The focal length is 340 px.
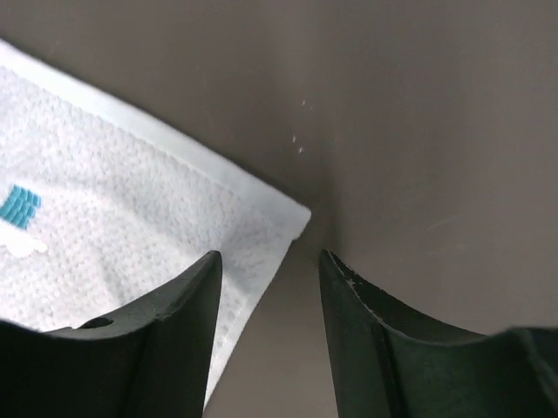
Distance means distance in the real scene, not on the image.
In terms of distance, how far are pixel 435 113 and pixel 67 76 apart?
0.517ft

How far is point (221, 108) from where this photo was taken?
5.68 inches

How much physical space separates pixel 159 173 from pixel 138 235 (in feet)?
0.103

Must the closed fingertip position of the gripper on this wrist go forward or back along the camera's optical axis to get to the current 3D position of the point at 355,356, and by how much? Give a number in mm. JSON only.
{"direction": "back", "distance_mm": 65}

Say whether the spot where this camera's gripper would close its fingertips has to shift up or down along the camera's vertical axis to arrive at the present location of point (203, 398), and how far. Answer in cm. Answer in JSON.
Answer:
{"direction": "down", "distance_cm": 4.1}

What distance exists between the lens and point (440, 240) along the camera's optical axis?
145mm

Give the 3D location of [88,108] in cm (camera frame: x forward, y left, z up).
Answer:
(15.1, 8.5, 4.6)

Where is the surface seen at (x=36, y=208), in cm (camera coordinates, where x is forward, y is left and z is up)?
(16.2, 11.7, 0.2)

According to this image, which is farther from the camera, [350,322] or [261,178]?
[261,178]

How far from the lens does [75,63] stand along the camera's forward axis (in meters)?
0.148

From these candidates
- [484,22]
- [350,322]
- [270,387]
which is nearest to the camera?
[350,322]

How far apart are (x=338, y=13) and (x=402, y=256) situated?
10.3cm

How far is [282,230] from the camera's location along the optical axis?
152 millimetres

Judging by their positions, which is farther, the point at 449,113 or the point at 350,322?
the point at 449,113

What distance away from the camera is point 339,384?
0.104 m

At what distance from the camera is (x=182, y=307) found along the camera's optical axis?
8.5 cm

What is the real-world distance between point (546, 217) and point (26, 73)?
0.231m

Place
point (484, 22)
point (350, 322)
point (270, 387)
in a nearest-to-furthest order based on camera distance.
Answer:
point (350, 322) → point (484, 22) → point (270, 387)

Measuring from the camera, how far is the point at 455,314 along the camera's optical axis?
0.151m

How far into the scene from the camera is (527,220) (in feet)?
0.458

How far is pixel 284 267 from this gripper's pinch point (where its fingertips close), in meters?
0.010

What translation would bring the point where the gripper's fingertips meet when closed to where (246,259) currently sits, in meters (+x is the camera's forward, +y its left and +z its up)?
(0.007, 0.011, -0.002)

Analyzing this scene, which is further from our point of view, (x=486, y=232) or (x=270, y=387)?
(x=270, y=387)

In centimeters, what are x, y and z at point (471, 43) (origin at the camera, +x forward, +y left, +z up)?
(13.0, -7.4, 6.5)

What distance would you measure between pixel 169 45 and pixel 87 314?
13.4cm

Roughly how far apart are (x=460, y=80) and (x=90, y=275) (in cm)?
18.6

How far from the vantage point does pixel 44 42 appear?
5.80 inches
